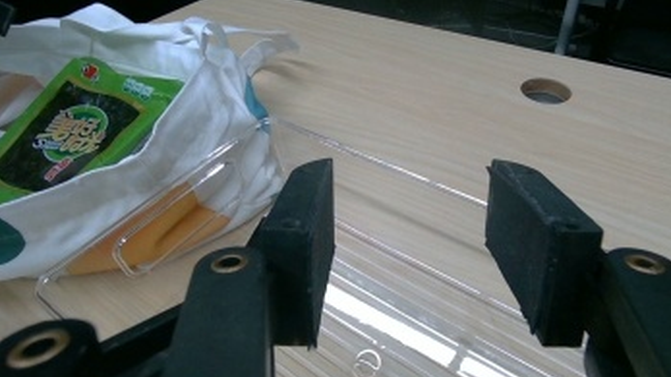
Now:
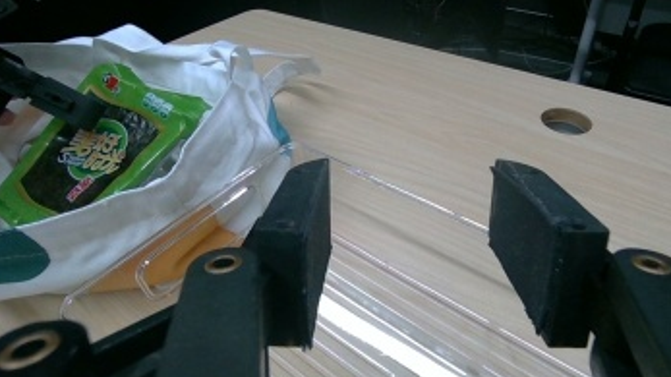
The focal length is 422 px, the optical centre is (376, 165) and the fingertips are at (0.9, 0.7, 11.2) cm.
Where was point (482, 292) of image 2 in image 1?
[463, 260]
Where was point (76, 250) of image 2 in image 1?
[51, 231]
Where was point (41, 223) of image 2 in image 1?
[12, 203]
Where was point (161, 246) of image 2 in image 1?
[138, 223]
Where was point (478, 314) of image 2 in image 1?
[460, 281]
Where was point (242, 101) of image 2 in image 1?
[217, 78]
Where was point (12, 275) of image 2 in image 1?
out of view
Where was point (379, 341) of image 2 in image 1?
[361, 311]
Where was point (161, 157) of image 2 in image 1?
[140, 137]
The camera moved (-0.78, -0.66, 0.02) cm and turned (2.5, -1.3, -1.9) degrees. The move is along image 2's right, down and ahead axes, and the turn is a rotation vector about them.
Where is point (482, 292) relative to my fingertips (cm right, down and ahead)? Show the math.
Same point in image 1: (463, 260)
Lens distortion: small
Without the rotation = (463, 260) rotated by (-2.5, 1.3, 1.9) degrees = (470, 283)
Disparity in x = 470 - 482 = -12 px
Pixels from centre = 470 - 376 = 94 px
Depth = (focal length × move right - pixels from centre × move ahead) / disparity = (422 × (-0.78) - 94 × 0.02) / (-12) = (-329.16 - 1.88) / (-12) = -331.04 / (-12) = 27.6 cm
Right of the camera = (x - centre x) × depth / focal length = (482 - 376) × 27.6 / 422 = 6.9 cm
Down from the camera = (y - centre y) × depth / focal length = (292 - 165) × 27.6 / 422 = 8.3 cm
From the fingertips = (right, down, depth) - fingertips = (6.9, 8.3, 27.6) - (0.9, 0.7, 11.2) = (6.0, 7.6, 16.4) cm
Between the fingers? no
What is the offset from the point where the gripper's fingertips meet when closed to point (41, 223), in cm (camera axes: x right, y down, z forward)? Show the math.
Same point in image 1: (12, 203)
Lens distortion: small
Without the rotation = (12, 203) rotated by (-2.5, 1.3, 1.9) degrees = (26, 209)
Disparity in x = 26 - 41 = -15 px
Pixels from centre = 26 - 376 = -350 px
Depth = (focal length × move right - pixels from centre × move ahead) / disparity = (422 × (-0.78) - (-350) × 0.02) / (-15) = (-329.16 - (-7)) / (-15) = -322.16 / (-15) = 21.5 cm
Right of the camera ≈ -17.3 cm
Down from the camera ≈ 3.0 cm
From the fingertips = (right, down, depth) - fingertips = (-17.3, 3.0, 21.5) - (0.9, 0.7, 11.2) = (-18.2, 2.3, 10.3) cm
Between the fingers? no
